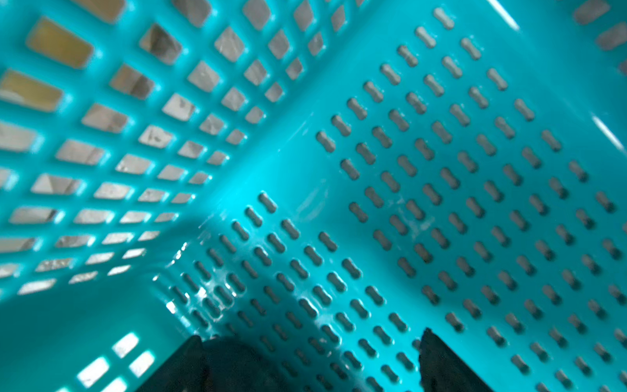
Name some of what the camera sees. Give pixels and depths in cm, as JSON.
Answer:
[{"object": "teal perforated basket", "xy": [478, 176], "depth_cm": 11.2}]

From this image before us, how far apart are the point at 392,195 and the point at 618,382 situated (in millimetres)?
120

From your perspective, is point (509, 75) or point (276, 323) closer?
point (509, 75)

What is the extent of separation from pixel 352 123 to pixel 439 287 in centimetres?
7.9

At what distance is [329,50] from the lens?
0.102 meters

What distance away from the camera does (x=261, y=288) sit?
129 millimetres

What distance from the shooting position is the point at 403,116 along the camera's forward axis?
11.2 cm

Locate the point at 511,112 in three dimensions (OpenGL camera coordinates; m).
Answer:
(0.081, 0.032, -0.107)

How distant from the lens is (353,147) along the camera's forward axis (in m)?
0.116

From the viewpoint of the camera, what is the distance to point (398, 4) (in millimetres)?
106

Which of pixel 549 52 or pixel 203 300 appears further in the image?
pixel 203 300

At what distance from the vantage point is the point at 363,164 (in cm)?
11.7

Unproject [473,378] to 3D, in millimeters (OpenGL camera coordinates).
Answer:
(43, -46, -70)

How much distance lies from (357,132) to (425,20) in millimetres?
48

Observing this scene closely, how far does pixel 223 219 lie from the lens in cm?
12.8

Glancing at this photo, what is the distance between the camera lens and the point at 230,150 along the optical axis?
106mm
